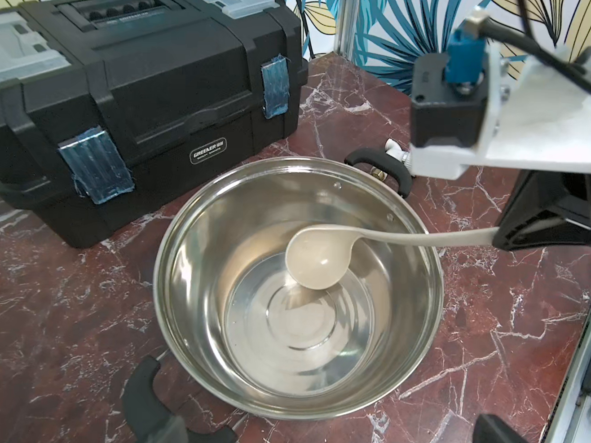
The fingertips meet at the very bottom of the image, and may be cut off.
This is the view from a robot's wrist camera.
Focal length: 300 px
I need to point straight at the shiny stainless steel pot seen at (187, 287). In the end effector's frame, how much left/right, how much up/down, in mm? left: 137 mm; down: 69 mm
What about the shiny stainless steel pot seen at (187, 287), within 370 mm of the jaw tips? yes
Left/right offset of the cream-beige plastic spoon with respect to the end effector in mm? left: 19 mm
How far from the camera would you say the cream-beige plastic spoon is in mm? 370 mm
